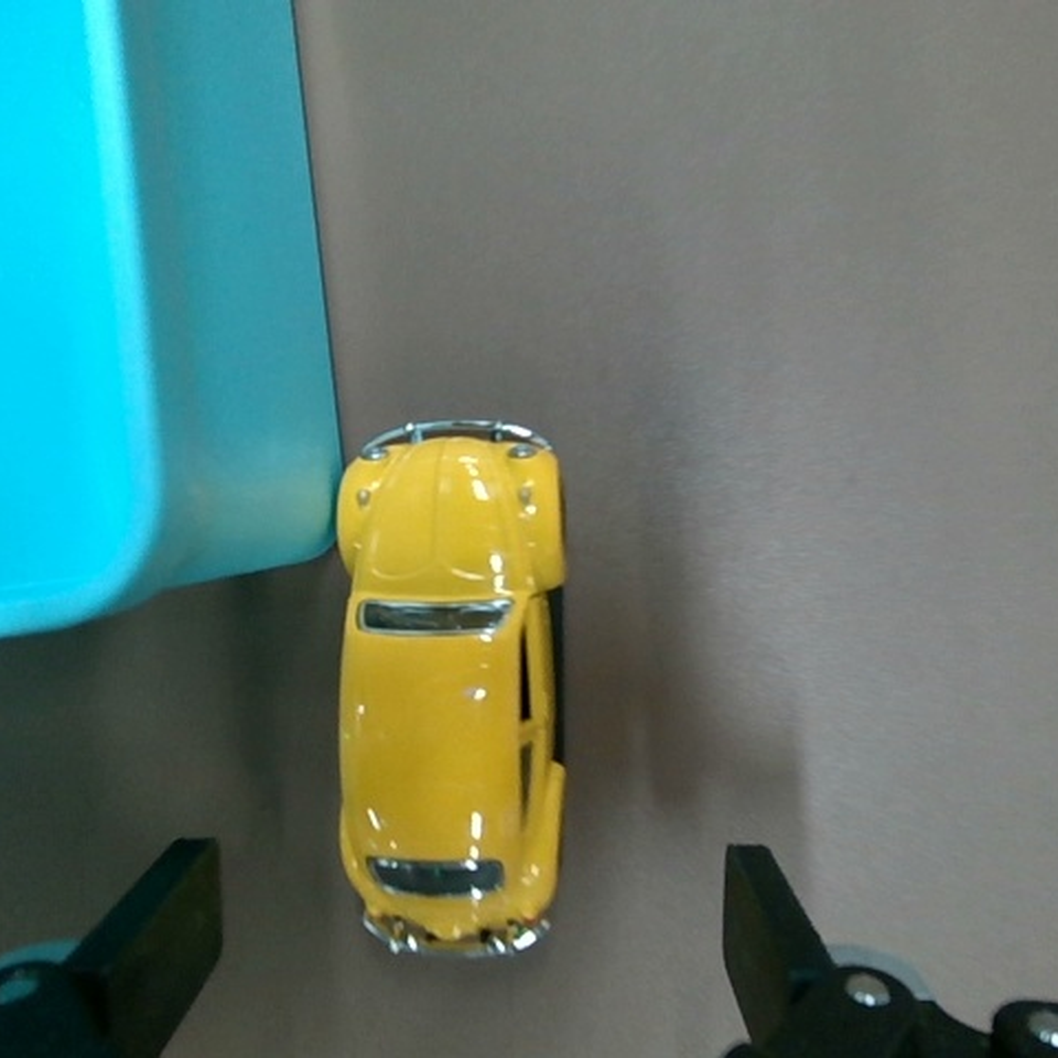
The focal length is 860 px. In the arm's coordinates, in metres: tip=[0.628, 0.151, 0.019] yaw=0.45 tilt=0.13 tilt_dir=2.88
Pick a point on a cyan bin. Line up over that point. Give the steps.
Cyan bin: at (16, 309)
Spot straight below the gripper: (475, 860)
Gap right in the image ≈ -0.117 m
Gap up in the image ≈ 0.120 m
Image right, in the arm's axes = (cos(yaw), sin(yaw)) = (cos(0.45), sin(0.45)) = (0.900, 0.435)
Image up, in the arm's axes = (-sin(yaw), cos(yaw)) = (-0.435, 0.900)
Move = gap right × image right + gap up × image up = -0.117 × (0.900, 0.435) + 0.120 × (-0.435, 0.900) = (-0.158, 0.057) m
New position = tip + move = (0.628, 0.151) + (-0.158, 0.057) = (0.470, 0.208) m
Distance to move = √((-0.158)² + 0.057²) = 0.168 m
Lined up before the move (within 0.02 m)? 0.168 ≥ 0.02, so no
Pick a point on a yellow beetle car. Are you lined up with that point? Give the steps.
Yellow beetle car: at (452, 706)
Spot straight below the gripper: (475, 860)
Gap right in the image ≈ -0.004 m
Gap up in the image ≈ 0.031 m
Image right, in the arm's axes = (cos(yaw), sin(yaw)) = (cos(0.45), sin(0.45)) = (0.900, 0.435)
Image up, in the arm's axes = (-sin(yaw), cos(yaw)) = (-0.435, 0.900)
Move = gap right × image right + gap up × image up = -0.004 × (0.900, 0.435) + 0.031 × (-0.435, 0.900) = (-0.017, 0.026) m
New position = tip + move = (0.628, 0.151) + (-0.017, 0.026) = (0.611, 0.177) m
Distance to move = √((-0.017)² + 0.026²) = 0.031 m
Lined up (within 0.02 m)? 0.031 ≥ 0.02, so no
